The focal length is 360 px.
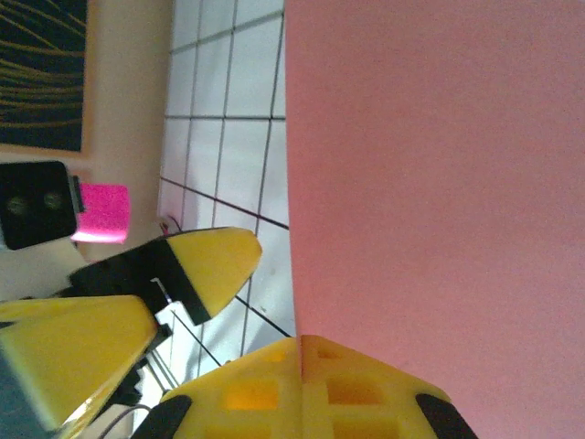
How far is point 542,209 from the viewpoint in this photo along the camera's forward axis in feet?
0.618

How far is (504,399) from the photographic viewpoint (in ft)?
0.665

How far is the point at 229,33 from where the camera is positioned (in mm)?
426

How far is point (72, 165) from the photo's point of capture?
58.7 cm

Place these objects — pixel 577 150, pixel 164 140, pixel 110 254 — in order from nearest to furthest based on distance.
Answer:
pixel 577 150 → pixel 164 140 → pixel 110 254

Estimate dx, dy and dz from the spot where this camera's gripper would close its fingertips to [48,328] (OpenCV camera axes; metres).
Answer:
(-0.075, -0.003, 0.014)

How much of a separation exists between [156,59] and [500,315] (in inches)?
25.20

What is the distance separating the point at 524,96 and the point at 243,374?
0.205 metres

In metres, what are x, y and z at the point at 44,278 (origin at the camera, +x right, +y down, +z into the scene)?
(-0.130, 0.029, 0.187)

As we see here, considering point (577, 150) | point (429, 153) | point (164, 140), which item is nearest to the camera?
point (577, 150)

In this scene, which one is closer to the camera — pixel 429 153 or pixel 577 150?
pixel 577 150

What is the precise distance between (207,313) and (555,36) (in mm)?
243

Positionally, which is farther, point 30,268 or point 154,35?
point 154,35

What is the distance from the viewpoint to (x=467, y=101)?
212 mm

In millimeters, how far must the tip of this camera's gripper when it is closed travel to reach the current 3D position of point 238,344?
344

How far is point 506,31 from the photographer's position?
195 mm

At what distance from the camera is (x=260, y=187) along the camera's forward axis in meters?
0.378

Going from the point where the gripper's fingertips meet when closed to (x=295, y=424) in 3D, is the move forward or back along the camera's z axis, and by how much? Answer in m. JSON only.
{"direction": "back", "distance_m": 0.038}

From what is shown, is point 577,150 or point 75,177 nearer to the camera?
point 577,150

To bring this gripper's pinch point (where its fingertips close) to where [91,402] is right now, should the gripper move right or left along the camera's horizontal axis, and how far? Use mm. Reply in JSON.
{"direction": "left", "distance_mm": 66}

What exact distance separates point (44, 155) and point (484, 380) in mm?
645

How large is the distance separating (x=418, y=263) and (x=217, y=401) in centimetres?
19.8

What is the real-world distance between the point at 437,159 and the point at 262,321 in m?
0.239

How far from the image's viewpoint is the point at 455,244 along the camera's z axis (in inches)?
8.65

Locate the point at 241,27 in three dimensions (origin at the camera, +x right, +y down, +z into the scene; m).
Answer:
(-0.057, -0.221, 0.406)

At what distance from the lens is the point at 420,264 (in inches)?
9.29

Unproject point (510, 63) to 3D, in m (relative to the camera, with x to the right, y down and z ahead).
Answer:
(0.119, -0.087, 0.195)
